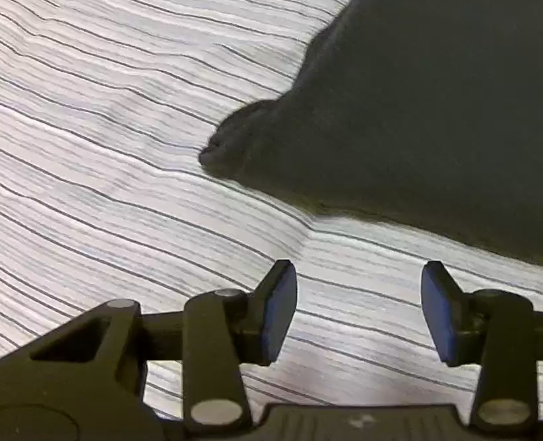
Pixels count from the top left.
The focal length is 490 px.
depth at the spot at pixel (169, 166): 0.324 metres
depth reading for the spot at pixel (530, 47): 0.334 metres
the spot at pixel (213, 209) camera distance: 0.314 metres
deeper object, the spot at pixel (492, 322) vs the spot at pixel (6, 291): The spot at pixel (6, 291)
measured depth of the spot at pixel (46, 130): 0.331 metres
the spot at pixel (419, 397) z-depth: 0.276 metres
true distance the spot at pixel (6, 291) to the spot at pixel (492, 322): 0.300 metres
